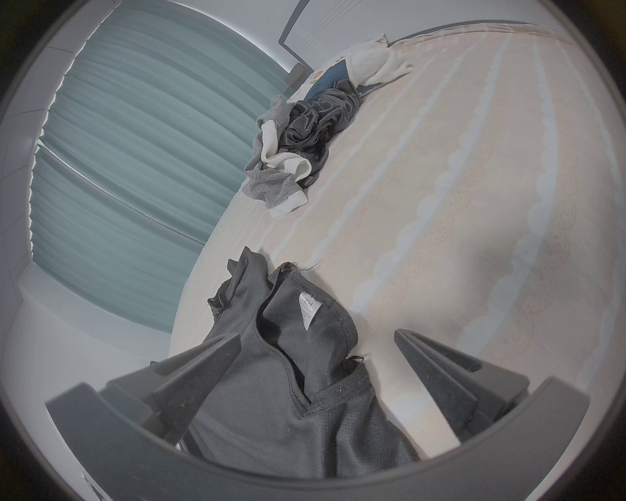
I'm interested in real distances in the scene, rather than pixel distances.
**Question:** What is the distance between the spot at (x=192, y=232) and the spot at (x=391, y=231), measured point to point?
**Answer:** 172.4 cm

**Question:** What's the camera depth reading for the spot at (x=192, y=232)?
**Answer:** 137.6 cm

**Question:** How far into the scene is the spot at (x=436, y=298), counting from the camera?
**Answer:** 8.8 cm

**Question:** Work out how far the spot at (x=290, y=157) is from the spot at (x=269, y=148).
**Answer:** 3.9 cm

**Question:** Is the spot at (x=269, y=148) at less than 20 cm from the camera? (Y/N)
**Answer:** N

